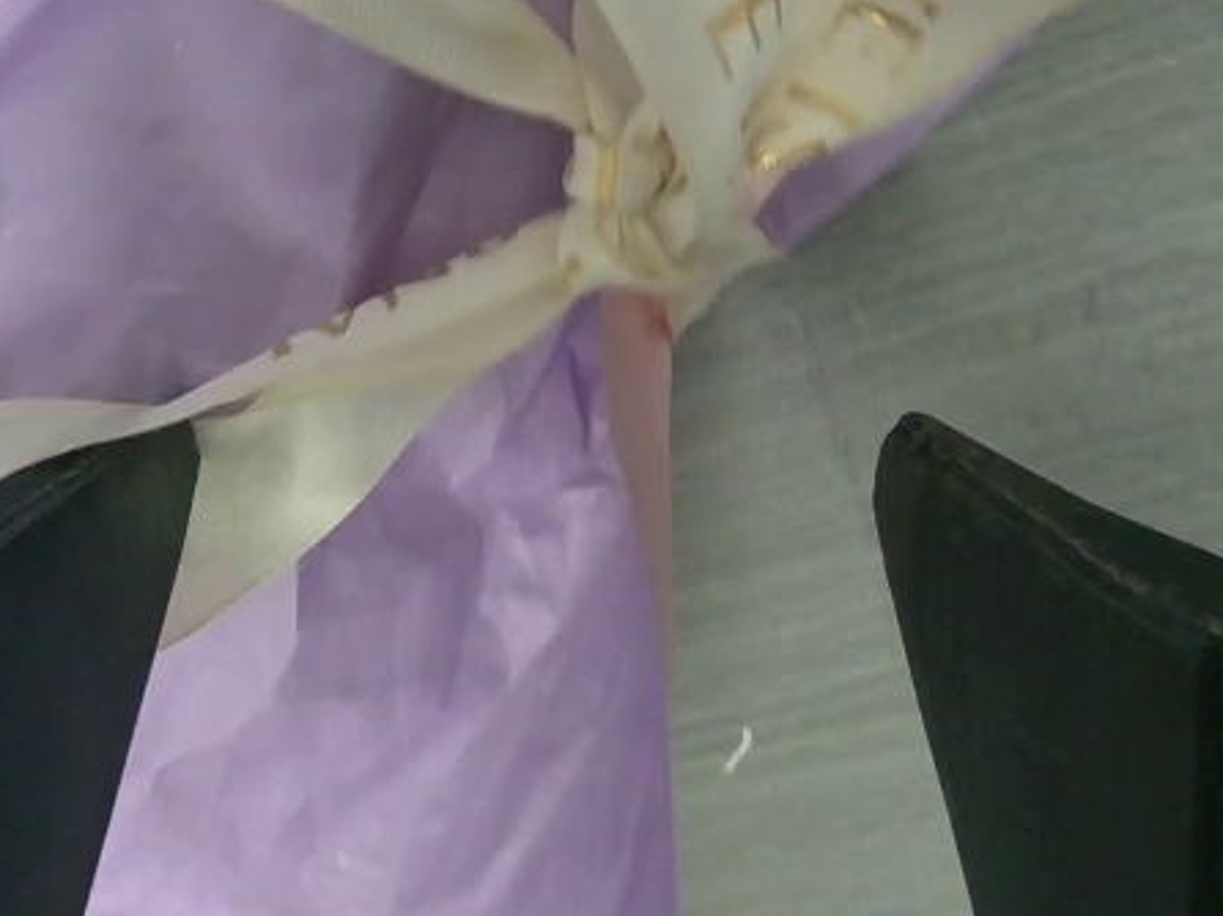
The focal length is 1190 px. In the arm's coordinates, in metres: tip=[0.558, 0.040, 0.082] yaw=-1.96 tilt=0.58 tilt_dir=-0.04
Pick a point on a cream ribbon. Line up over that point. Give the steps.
Cream ribbon: pixel (662, 185)
Going straight down, the gripper lands at: (549, 390)
Gap right in the picture ≈ 0.018 m
Gap up in the picture ≈ 0.035 m
Picture right, in the arm's axes = (cos(yaw), sin(yaw)) = (cos(-1.96), sin(-1.96)) = (-0.379, -0.925)
Picture up, in the arm's axes = (-sin(yaw), cos(yaw)) = (0.925, -0.379)
Move = gap right × picture right + gap up × picture up = 0.018 × (-0.379, -0.925) + 0.035 × (0.925, -0.379) = (0.026, -0.030) m
Goal = tip + move = (0.558, 0.040) + (0.026, -0.030) = (0.584, 0.010) m
Distance to move = √(0.026² + (-0.030)²) = 0.040 m
Lined up already (within 0.02 m)? 0.040 ≥ 0.02, so no
